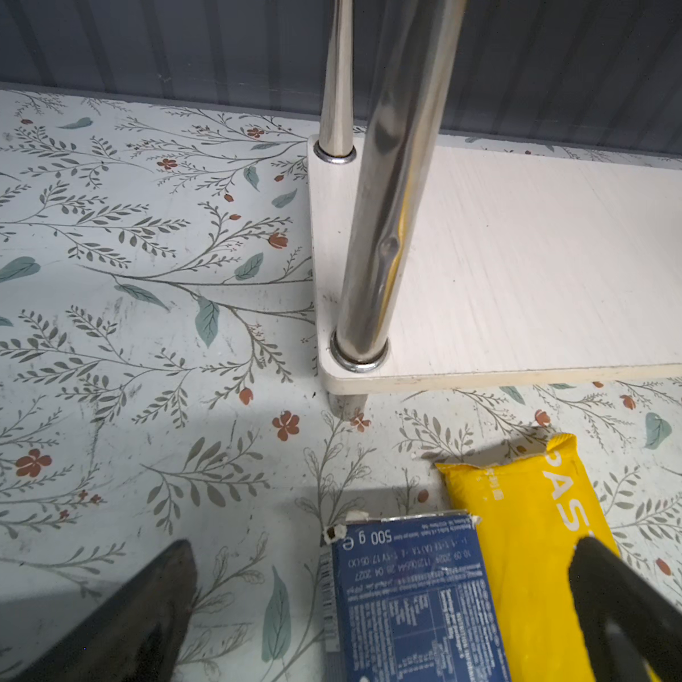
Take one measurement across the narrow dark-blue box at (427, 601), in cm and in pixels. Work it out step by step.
True size ≈ 6.9 cm
Opposite edges: (336, 611), (490, 595)
Apparent size = √((490 - 336)² + (611 - 595)²) = 155 px
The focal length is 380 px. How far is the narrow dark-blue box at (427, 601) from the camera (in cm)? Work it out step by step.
Depth = focal length × true size / apparent size = 380 × 6.9 / 155 = 16.9 cm
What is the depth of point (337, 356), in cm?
18.9
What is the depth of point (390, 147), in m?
0.10
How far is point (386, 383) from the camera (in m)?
0.19
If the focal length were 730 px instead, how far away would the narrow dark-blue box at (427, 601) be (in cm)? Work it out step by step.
Depth = focal length × true size / apparent size = 730 × 6.9 / 155 = 32.5 cm
